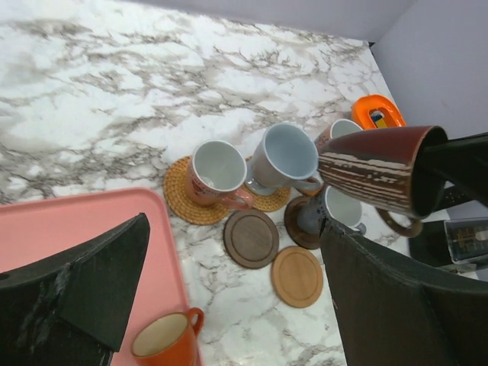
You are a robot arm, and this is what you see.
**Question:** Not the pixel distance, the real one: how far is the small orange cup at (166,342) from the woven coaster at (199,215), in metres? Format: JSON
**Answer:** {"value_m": 0.168}

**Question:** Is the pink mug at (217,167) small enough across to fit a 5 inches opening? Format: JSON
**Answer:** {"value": true}

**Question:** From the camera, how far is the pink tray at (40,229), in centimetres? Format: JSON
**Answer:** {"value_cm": 33.6}

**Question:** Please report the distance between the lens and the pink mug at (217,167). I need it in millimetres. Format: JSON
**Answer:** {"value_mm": 391}

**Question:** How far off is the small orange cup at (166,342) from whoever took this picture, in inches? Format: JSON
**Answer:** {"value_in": 11.8}

